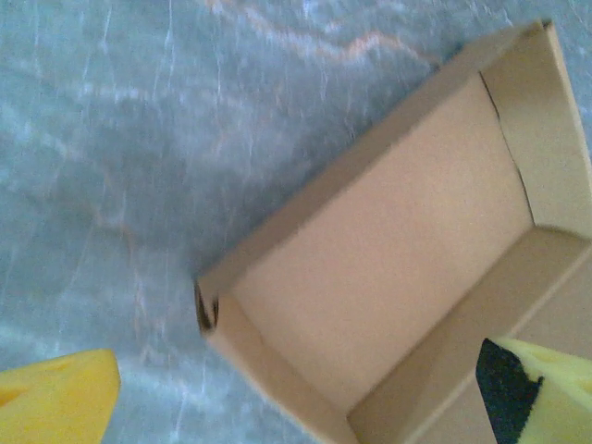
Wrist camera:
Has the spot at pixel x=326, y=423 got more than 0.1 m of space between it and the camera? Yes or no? Yes
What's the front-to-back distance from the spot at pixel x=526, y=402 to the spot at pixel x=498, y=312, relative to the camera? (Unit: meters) About 0.158 m further away.
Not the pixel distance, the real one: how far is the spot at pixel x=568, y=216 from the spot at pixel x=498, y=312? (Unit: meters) Somewhere around 0.075 m.
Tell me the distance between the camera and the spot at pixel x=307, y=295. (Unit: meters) 0.201 m or so.
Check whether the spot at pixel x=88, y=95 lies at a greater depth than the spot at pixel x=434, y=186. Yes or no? No
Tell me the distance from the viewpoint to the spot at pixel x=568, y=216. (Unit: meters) Roughly 0.230 m from the viewpoint.
